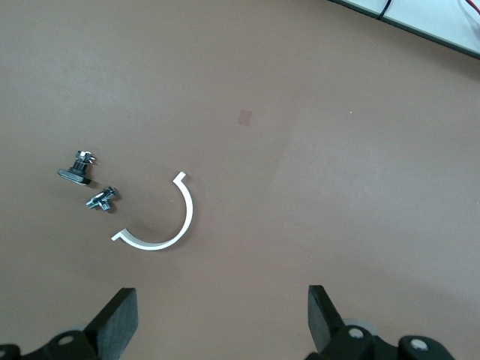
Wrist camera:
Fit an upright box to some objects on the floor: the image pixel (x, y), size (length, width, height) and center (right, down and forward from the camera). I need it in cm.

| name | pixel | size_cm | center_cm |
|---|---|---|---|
| white curved plastic part | [124, 234] | [19.0, 9.4, 1.8] | [-15.3, 8.3, 58.1] |

